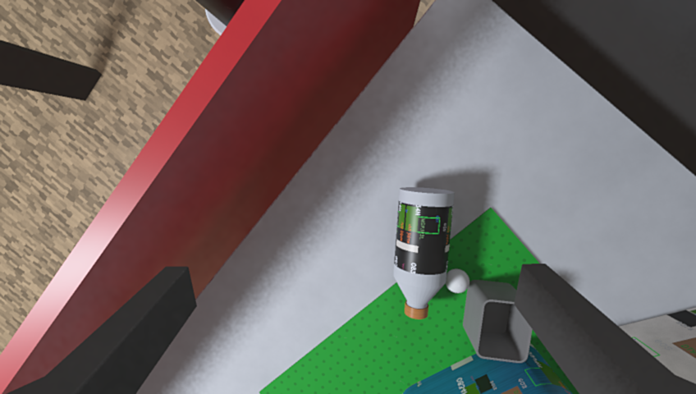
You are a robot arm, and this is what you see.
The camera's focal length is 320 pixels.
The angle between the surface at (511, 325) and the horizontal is 90°.
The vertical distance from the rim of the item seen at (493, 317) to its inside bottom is 2.3 in.
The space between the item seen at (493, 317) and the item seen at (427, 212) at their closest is 1.7 in.
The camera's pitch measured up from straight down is 9°.
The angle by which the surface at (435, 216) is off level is 14°.
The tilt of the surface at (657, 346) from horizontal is 90°.
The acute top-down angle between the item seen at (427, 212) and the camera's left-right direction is 87°.
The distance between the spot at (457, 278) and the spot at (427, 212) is 4.4 in.
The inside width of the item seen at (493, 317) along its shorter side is 2.2 in.
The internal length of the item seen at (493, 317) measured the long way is 2.8 in.
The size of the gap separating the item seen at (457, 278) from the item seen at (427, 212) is 0.3 in.
